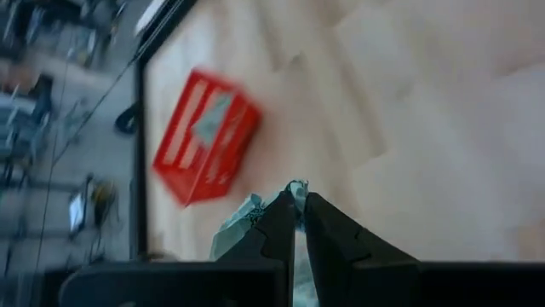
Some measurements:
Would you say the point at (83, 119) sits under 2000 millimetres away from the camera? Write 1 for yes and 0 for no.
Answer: 0
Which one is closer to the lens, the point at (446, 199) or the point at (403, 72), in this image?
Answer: point at (446, 199)
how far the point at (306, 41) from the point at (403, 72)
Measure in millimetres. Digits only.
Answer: 126
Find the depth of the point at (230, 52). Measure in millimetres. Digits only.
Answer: 412
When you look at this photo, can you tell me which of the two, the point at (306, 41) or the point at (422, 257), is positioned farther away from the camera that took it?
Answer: point at (306, 41)
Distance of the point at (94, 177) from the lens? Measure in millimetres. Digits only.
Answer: 2974
